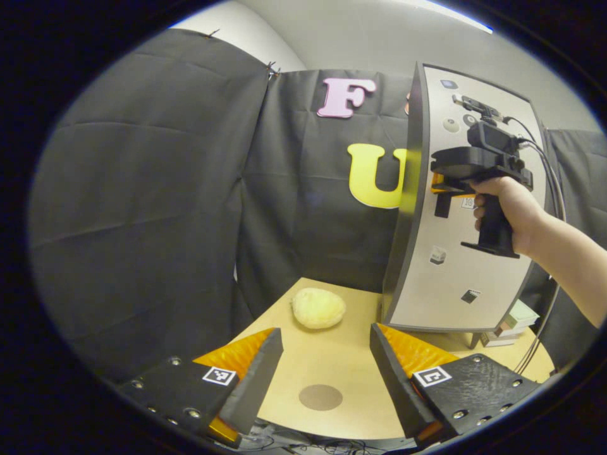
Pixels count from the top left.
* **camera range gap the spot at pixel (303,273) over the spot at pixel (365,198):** 0.139 m
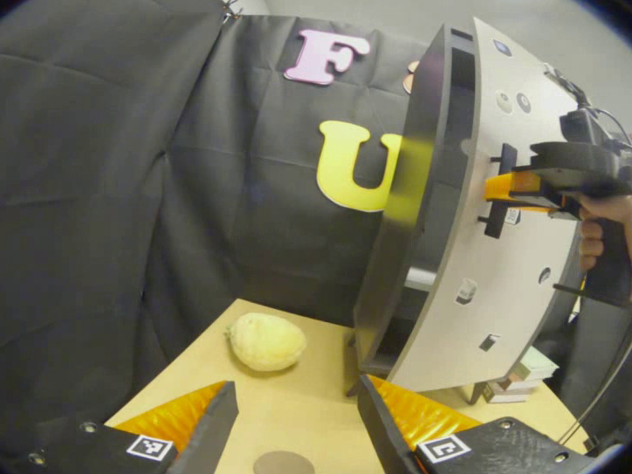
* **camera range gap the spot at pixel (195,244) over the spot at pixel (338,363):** 0.226 m
